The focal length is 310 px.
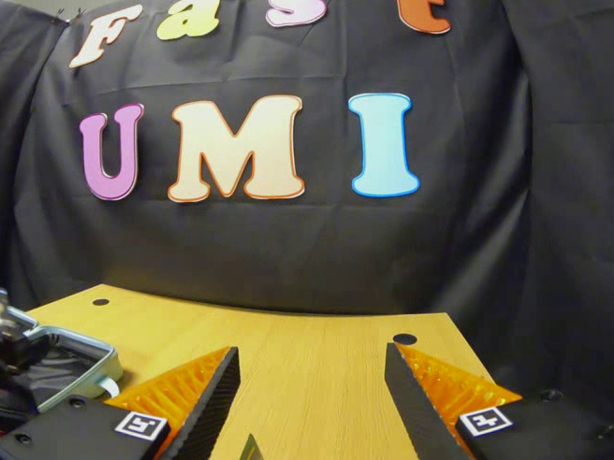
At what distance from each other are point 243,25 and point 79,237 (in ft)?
3.080

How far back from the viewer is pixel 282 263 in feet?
2.517

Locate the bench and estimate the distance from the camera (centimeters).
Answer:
(321, 396), 43.1 centimeters

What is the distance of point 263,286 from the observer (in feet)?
2.566

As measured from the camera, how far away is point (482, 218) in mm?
721

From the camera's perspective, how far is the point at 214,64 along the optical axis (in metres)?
0.711

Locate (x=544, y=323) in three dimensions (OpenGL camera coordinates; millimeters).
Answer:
(681, -317, -619)

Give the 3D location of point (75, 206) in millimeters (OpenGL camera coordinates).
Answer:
(-765, 78, -764)

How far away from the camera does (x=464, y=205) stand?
72.5 cm

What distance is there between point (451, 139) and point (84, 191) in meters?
1.110

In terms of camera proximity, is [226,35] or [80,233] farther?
[80,233]

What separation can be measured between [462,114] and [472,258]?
46.5 centimetres

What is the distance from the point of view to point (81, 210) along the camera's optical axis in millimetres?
765

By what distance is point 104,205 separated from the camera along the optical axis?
29.92 inches

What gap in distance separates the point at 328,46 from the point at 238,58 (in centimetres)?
26.3

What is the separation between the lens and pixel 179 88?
2.335 feet

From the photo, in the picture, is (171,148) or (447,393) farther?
(171,148)

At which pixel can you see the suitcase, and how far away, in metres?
[87,358], 0.409 metres

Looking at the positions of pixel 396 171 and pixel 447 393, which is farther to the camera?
pixel 396 171
